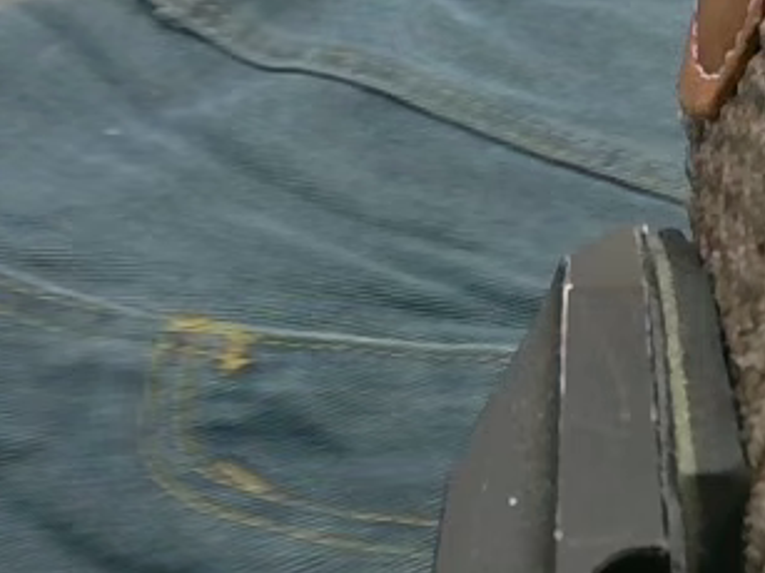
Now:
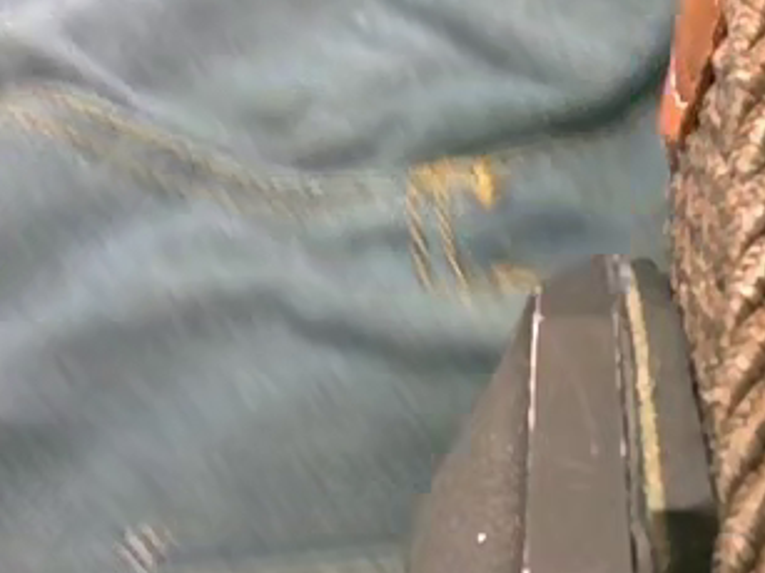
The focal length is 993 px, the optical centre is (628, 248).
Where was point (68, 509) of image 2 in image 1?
out of view
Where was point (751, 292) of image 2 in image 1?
moved
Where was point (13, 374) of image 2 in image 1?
out of view
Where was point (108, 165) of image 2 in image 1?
out of view
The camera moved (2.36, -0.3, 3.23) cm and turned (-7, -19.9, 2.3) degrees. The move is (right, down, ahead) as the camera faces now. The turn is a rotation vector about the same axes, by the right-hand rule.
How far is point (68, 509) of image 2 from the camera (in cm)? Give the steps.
In image 1: out of view, so can't triangulate
Depth ≈ 16.2 cm
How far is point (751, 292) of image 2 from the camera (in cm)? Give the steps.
In image 1: it moved, so can't triangulate
Depth ≈ 6.9 cm
